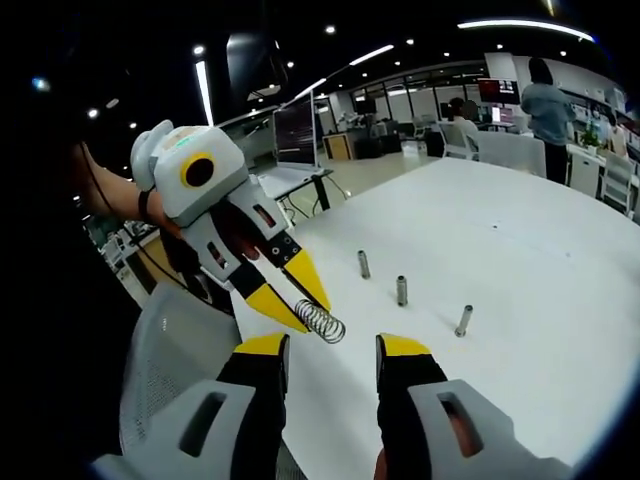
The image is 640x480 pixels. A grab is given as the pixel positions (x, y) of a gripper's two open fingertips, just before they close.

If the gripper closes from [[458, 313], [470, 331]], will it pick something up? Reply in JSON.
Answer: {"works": true}

